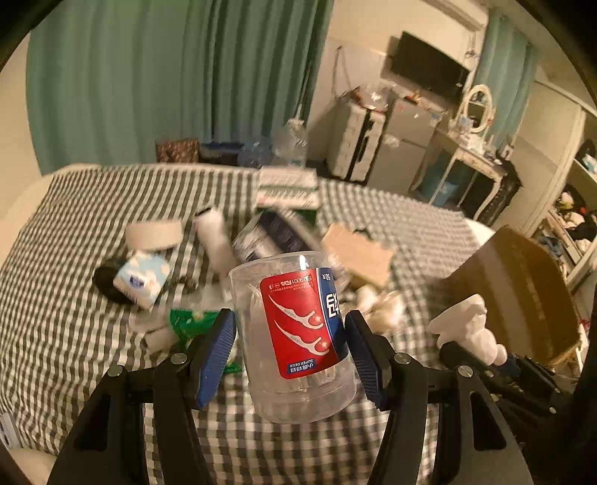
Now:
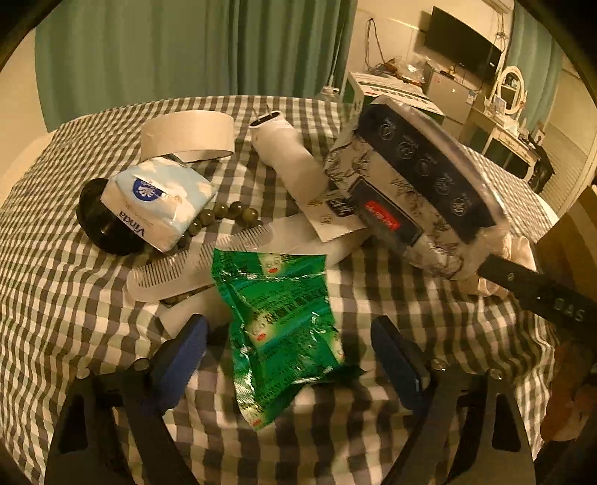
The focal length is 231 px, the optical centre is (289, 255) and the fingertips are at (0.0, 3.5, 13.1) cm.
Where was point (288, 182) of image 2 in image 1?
[213, 263]
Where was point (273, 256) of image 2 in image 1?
[199, 312]
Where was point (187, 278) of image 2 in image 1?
[159, 319]
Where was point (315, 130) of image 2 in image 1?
[244, 205]
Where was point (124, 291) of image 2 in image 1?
[127, 326]
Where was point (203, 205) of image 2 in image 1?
[165, 280]
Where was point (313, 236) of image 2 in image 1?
[222, 299]
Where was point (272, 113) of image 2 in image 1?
[208, 207]
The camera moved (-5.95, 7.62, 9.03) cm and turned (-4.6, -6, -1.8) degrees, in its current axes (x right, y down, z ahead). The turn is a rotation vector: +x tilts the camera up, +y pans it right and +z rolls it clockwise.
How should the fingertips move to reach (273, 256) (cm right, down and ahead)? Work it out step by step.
Match in image 1: (199, 312)
Lens distortion: too large to triangulate
Estimated depth ≈ 11.7 cm
Right of the camera = (x - centre x) · depth / focal length = (273 - 289) · 11.7 / 231 = -0.8 cm
Down from the camera = (y - centre y) · depth / focal length = (256 - 255) · 11.7 / 231 = 0.1 cm
From the fingertips = (right, down, depth) - fingertips = (-0.8, 0.1, 11.7) - (0.0, 3.5, 13.1) = (-0.8, -3.4, -1.4) cm
Between the fingers? no
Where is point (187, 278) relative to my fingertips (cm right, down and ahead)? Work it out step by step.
Match in image 1: (159, 319)
Lens distortion: too large to triangulate
Estimated depth ≈ 12.8 cm
Right of the camera ≈ -6.1 cm
Down from the camera ≈ 1.4 cm
From the fingertips = (right, down, depth) - fingertips = (-6.1, 1.4, 12.8) - (0.0, 3.5, 13.1) = (-6.1, -2.1, -0.3) cm
Between the fingers? no
